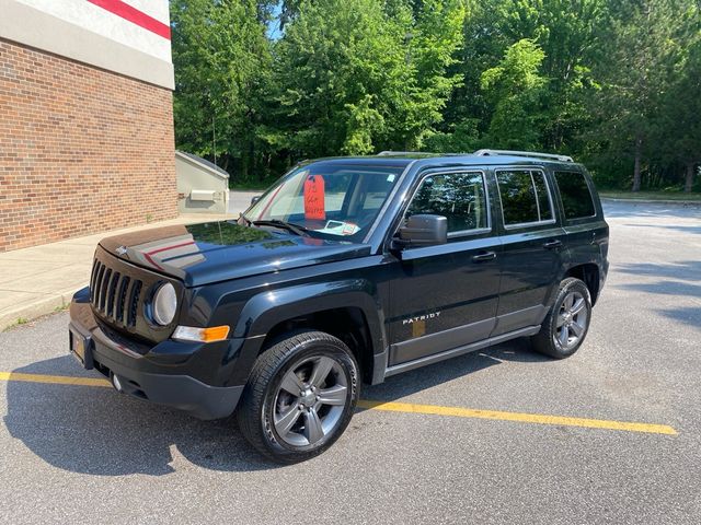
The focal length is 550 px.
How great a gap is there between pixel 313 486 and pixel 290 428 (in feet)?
1.22

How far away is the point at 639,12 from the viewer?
3030cm

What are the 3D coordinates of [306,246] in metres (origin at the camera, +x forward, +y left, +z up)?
(3.31, 0.27, 0.10)

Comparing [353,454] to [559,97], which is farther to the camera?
[559,97]

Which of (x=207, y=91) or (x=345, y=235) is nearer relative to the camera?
(x=345, y=235)

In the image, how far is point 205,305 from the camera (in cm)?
278

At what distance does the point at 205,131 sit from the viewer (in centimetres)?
3775

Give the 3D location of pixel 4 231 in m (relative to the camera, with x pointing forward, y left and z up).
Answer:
(8.65, 5.47, 0.49)

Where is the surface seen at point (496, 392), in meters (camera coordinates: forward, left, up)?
(4.18, -1.12, -0.99)

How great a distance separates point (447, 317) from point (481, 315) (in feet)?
1.23

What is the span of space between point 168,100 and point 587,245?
37.0ft

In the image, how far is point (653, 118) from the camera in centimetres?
2838

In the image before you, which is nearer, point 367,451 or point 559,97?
point 367,451

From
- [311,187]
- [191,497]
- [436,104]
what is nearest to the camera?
[191,497]

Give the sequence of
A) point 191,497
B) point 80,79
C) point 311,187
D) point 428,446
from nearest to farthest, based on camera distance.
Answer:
1. point 191,497
2. point 428,446
3. point 311,187
4. point 80,79

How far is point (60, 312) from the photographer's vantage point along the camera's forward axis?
20.0ft

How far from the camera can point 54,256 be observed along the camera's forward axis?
8.49 m

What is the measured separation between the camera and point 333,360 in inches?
127

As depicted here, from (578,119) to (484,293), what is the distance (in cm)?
3580

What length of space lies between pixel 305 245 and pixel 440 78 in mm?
33733

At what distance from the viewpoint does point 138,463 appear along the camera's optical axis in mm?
3109

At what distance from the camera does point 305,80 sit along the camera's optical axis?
3519cm

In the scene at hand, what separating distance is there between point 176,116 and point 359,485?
124 ft
